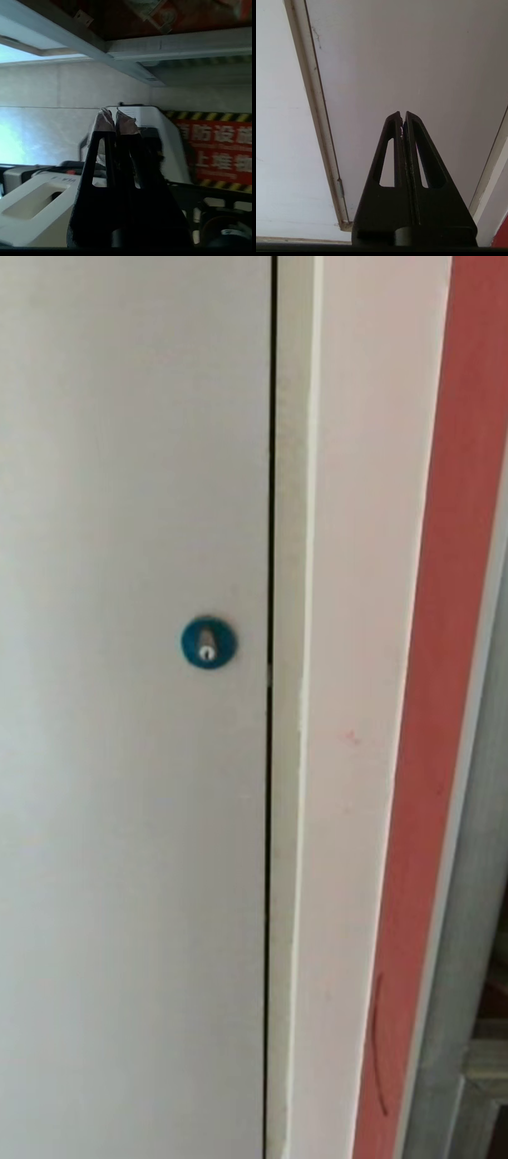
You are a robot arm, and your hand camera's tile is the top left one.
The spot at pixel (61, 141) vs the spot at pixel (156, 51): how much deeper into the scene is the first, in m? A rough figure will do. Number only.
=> 1.2
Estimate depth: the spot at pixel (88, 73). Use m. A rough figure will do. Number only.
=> 1.4
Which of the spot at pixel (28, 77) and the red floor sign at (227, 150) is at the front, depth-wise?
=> red floor sign at (227, 150)
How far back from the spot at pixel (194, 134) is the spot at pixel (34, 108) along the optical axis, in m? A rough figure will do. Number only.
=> 0.3
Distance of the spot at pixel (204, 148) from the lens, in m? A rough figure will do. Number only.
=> 1.3
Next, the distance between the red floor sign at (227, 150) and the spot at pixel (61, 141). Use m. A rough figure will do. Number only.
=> 1.0
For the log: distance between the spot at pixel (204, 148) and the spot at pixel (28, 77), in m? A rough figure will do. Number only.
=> 1.2
